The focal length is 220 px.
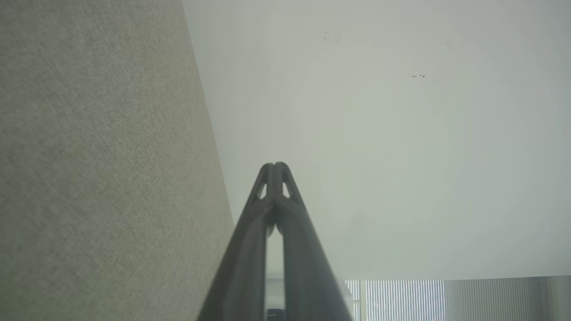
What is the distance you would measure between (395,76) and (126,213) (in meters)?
0.63

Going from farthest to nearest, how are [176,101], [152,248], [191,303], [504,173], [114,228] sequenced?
[504,173], [191,303], [176,101], [152,248], [114,228]

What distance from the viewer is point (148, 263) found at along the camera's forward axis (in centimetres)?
20.2

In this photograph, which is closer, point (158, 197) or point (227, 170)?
point (158, 197)

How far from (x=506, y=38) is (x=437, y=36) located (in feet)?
0.58

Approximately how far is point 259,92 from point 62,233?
0.53 m

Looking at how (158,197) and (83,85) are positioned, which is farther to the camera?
(158,197)

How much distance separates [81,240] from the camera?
0.450 feet

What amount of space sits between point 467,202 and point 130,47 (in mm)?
1095

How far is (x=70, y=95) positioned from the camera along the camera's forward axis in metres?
0.13

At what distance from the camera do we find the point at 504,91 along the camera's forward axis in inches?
22.79

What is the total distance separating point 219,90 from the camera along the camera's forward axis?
1.970 feet

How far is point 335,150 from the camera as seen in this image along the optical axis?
709 millimetres

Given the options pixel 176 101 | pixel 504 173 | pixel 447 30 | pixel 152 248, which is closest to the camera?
pixel 152 248

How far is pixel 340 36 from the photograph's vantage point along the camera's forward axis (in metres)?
0.52

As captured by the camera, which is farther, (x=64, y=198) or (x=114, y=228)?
(x=114, y=228)

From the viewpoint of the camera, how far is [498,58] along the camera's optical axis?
0.53 metres

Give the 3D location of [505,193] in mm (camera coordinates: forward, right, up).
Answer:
(749, 793, -146)

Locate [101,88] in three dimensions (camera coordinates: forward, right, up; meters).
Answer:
(0.149, -0.131, 0.046)

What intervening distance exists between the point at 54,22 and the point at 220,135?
0.57 meters

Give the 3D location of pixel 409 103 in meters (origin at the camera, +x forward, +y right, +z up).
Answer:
(0.611, 0.352, 0.142)

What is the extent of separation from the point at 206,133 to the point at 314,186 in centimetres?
54.5

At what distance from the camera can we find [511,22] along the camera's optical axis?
48.0cm
